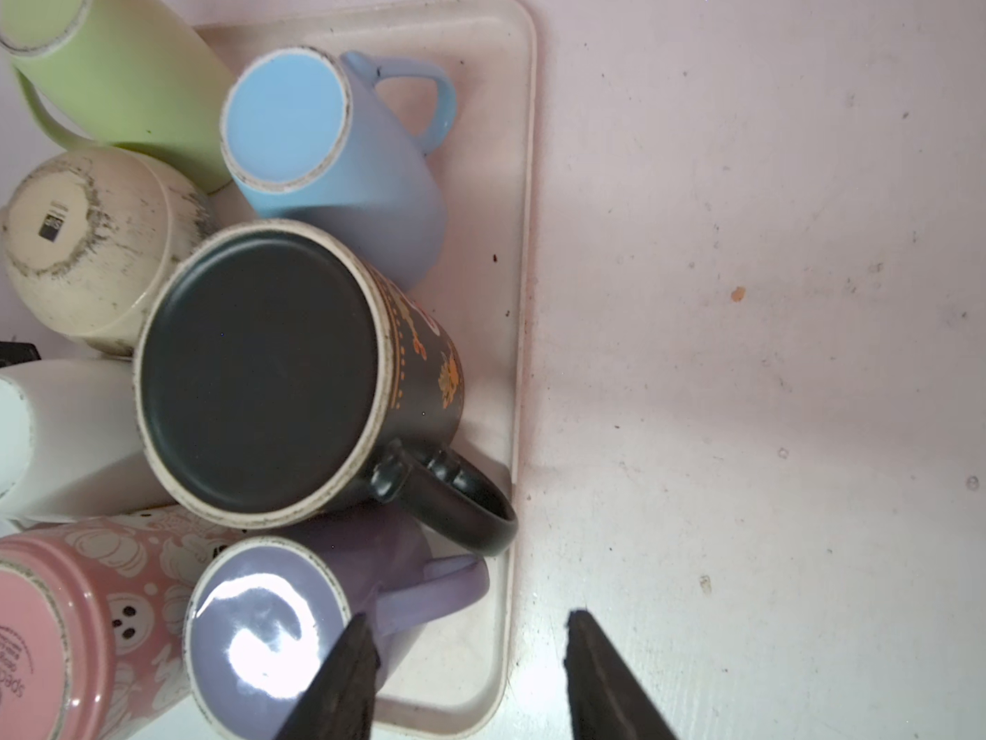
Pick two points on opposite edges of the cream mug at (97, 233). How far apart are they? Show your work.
Actual span ≈ 9.0 cm
Endpoints: (40, 320), (149, 157)
Span in pixels = √((149 - 40)² + (320 - 157)²) = 196 px
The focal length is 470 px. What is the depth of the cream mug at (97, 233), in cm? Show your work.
Depth = focal length · actual span / span in pixels = 470 · 9.0 / 196 = 21.6 cm
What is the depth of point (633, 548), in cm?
23.6
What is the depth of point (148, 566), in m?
0.191
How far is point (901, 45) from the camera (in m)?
0.239
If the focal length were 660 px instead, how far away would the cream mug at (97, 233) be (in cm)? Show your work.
Depth = focal length · actual span / span in pixels = 660 · 9.0 / 196 = 30.3 cm
